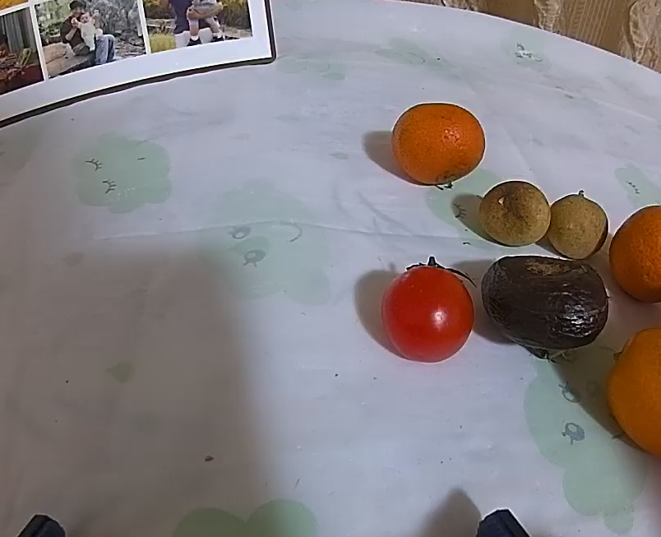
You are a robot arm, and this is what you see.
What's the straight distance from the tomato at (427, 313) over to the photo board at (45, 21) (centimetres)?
27.9 centimetres
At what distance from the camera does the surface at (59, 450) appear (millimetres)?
112 millimetres
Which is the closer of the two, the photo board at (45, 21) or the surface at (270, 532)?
The surface at (270, 532)
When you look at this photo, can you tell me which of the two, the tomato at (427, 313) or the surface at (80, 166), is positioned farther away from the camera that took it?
The surface at (80, 166)
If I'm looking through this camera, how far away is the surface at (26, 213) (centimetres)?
18.7 centimetres
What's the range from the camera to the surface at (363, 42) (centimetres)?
36.7 centimetres
